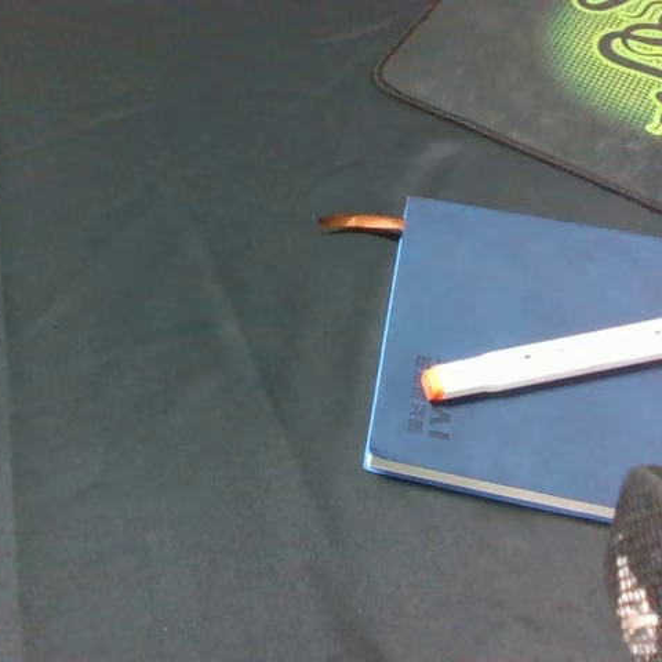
Compared with the jaws, is the pen at (553, 360) on the left or the right?
Right.
Compared with the jaws, is the notebook at (526, 276) on the left or the right?
Right.
